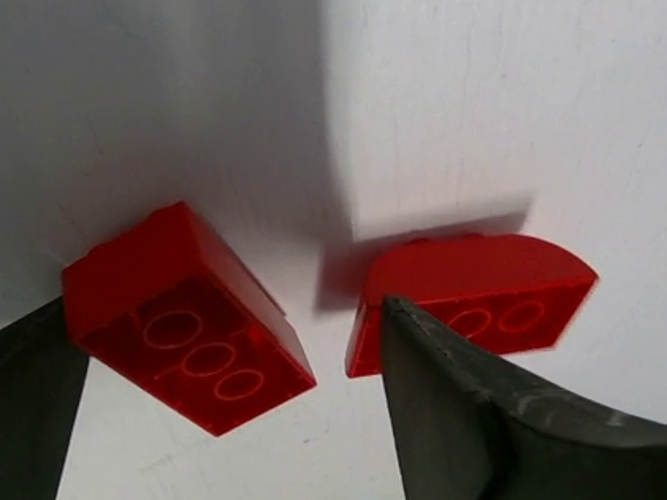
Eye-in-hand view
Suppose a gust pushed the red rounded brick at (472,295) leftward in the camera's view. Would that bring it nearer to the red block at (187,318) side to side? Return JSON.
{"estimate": "yes"}
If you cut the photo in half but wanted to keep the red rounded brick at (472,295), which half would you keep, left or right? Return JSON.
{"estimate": "right"}
